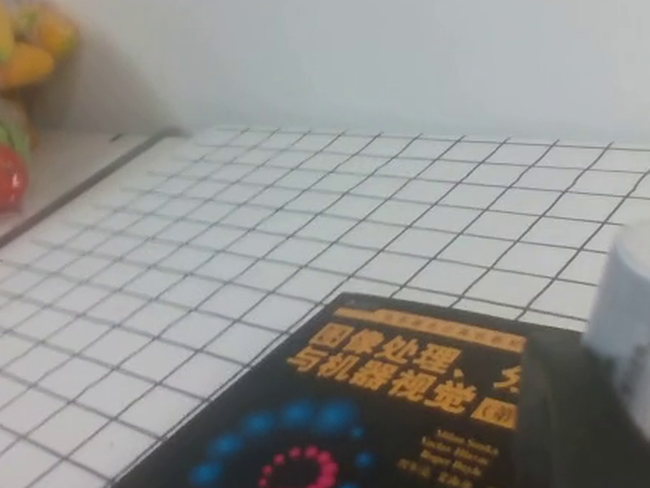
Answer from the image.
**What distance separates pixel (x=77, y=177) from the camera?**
Close to 41.7 in.

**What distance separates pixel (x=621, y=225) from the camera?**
Close to 25.0 in.

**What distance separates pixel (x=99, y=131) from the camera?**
Close to 48.5 in.

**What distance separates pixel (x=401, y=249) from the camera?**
Close to 26.8 in.

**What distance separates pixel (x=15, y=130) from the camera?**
Close to 42.2 in.

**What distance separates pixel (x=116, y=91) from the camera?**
Close to 46.5 in.

